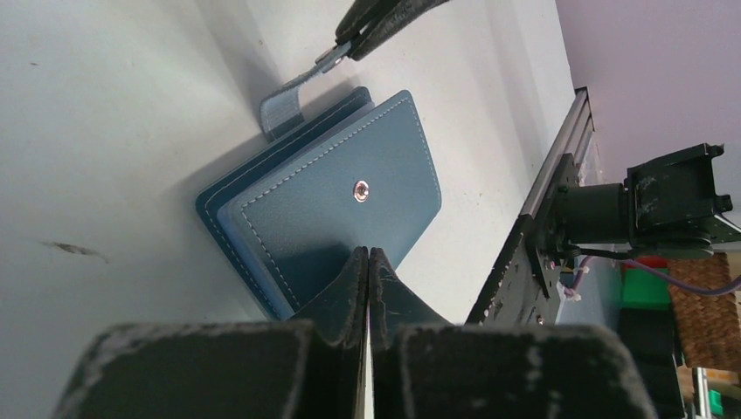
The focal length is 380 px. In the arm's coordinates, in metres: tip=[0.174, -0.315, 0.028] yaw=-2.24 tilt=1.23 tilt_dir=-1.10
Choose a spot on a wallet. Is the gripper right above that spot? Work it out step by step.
Wallet: at (335, 192)
Going straight down, the gripper lands at: (328, 256)
Error right in the picture ≈ -0.017 m
Error up in the picture ≈ 0.023 m
Picture right, in the arm's axes = (cos(yaw), sin(yaw)) = (cos(-2.24), sin(-2.24)) = (-0.620, -0.784)
Picture up, in the arm's axes = (-sin(yaw), cos(yaw)) = (0.784, -0.620)
Move = error right × picture right + error up × picture up = -0.017 × (-0.620, -0.784) + 0.023 × (0.784, -0.620) = (0.029, -0.001) m
Target = tip + move = (0.174, -0.315) + (0.029, -0.001) = (0.203, -0.316) m
Length of the move = √(0.029² + (-0.001)²) = 0.029 m
Lined up (within 0.02 m)? 0.029 ≥ 0.02, so no
